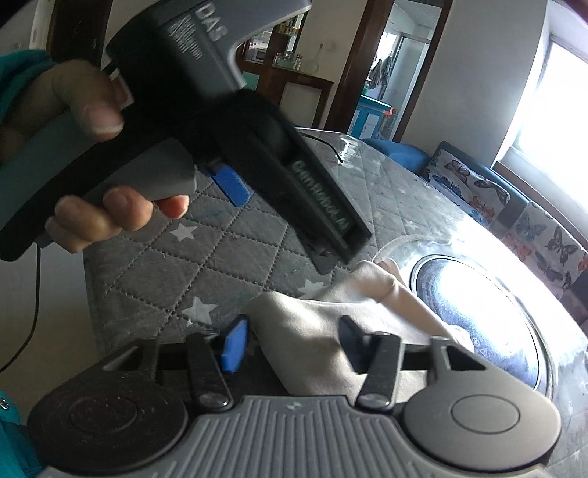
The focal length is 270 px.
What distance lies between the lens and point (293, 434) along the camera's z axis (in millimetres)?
46

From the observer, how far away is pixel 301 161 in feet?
0.334

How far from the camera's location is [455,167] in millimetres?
1559

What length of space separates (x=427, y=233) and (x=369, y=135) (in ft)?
11.433

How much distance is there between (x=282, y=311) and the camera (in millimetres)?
165

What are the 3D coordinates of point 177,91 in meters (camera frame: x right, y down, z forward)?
(-0.044, -0.062, 0.083)

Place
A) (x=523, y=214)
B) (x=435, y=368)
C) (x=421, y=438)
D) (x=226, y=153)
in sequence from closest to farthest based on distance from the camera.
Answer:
1. (x=421, y=438)
2. (x=435, y=368)
3. (x=226, y=153)
4. (x=523, y=214)

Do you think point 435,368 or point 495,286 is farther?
point 495,286

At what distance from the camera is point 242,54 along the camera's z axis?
3.449 meters

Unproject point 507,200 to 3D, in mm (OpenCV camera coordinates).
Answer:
(1395, -355, 1357)

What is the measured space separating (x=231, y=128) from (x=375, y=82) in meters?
4.238

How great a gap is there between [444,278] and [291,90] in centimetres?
304.1

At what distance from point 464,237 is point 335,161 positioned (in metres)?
0.296

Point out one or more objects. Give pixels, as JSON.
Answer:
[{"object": "cream garment", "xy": [331, 331]}]

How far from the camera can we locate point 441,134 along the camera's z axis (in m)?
1.741

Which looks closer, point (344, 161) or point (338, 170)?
point (338, 170)

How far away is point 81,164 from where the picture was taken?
8.8 cm

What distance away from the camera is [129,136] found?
0.095m
